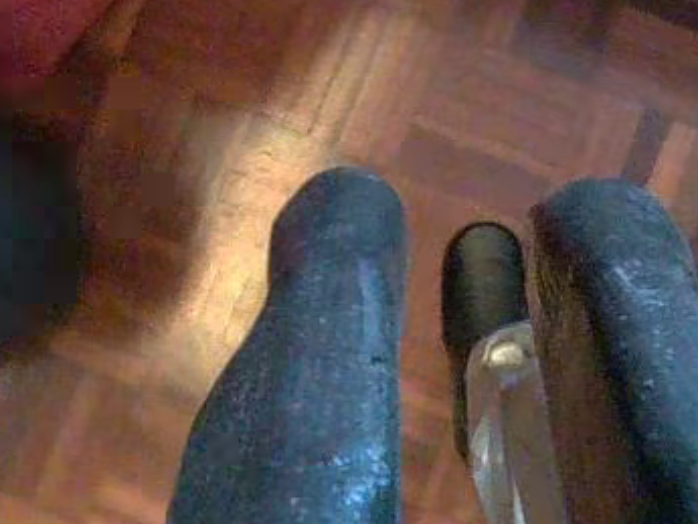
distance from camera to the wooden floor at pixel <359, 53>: 66.9 centimeters.
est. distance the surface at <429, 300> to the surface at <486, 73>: 19.3 centimeters.
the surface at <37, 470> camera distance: 72.2 centimeters.
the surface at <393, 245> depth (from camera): 8.9 centimeters.
